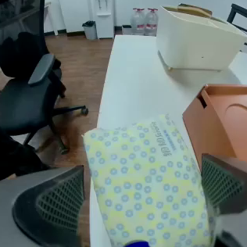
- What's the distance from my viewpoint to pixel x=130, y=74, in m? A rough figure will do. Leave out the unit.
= 0.26
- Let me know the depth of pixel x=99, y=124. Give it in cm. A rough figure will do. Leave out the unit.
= 20
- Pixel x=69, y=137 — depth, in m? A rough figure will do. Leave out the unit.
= 0.88
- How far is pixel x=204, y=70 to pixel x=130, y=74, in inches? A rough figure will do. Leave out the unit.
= 9
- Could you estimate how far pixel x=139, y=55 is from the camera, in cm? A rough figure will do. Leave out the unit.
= 29
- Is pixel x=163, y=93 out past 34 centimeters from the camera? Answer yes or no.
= No
